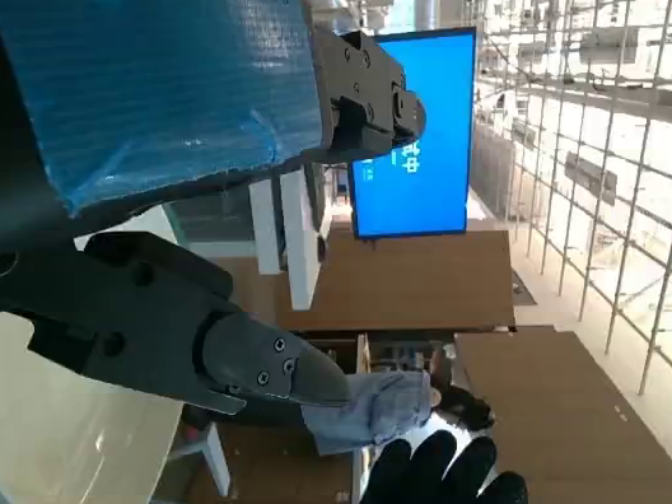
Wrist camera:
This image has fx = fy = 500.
### hey which is further back, the plate at 49,438 or the surface at 637,167
The surface at 637,167

### hey which is further back, the surface at 401,246 or the surface at 220,225
The surface at 401,246

### hey which is further back, the surface at 572,416 or the surface at 649,390
The surface at 649,390

### hey which is further back, the surface at 518,433 or the surface at 634,237
The surface at 634,237

### What's the distance between the surface at 637,167 and the plate at 49,438? Use m.
4.20m

